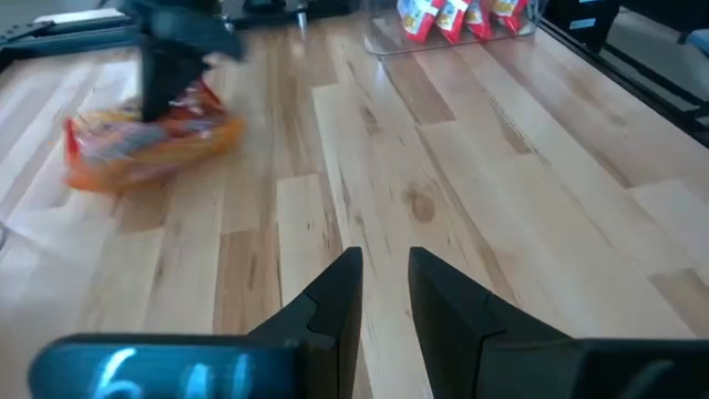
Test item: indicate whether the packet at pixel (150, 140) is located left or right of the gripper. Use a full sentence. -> The packet at pixel (150, 140) lies to the gripper's left.
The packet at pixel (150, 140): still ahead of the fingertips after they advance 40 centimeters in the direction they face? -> No.
